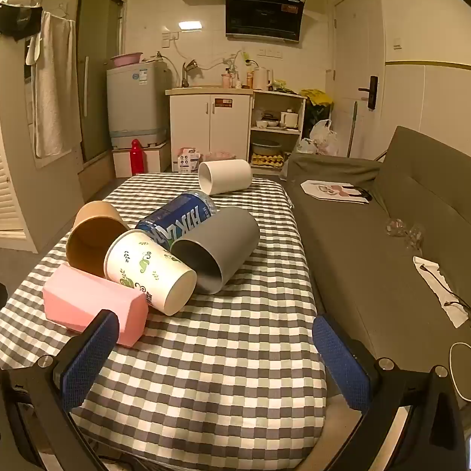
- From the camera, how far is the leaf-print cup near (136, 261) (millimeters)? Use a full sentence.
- The leaf-print cup near (136, 261) lies at roughly 217 millimeters from the camera.
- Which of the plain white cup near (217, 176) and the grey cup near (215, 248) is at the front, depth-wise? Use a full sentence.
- Of the plain white cup near (217, 176) and the grey cup near (215, 248), the one in front from the camera's view is the grey cup.
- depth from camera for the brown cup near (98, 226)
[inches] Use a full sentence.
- Seen from the camera, the brown cup near (98, 226) lies at a depth of 10.2 inches.
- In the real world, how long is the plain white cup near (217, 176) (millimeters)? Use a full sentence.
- In real life, the plain white cup near (217, 176) is about 117 millimeters long.
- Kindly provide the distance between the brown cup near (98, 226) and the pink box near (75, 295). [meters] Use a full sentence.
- Measured point to point, the brown cup near (98, 226) and the pink box near (75, 295) are 0.109 meters apart.
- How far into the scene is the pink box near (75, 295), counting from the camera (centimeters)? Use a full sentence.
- The pink box near (75, 295) has a depth from the camera of 17.8 centimeters.
